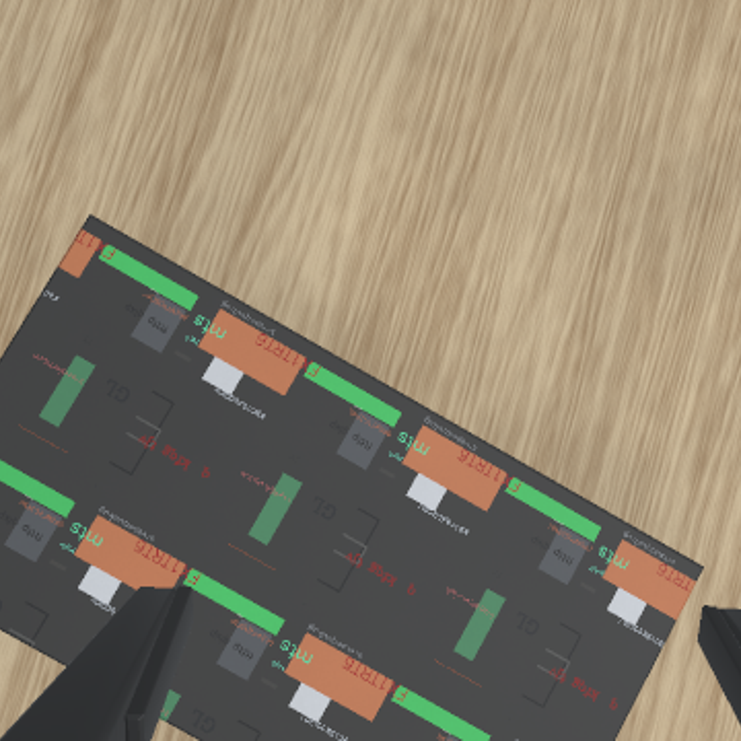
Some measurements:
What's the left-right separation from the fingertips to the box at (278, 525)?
Around 3.6 centimeters left.
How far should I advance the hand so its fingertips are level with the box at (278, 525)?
Estimated 7.1 centimeters.
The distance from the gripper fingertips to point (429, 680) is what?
It measures 8.2 centimeters.
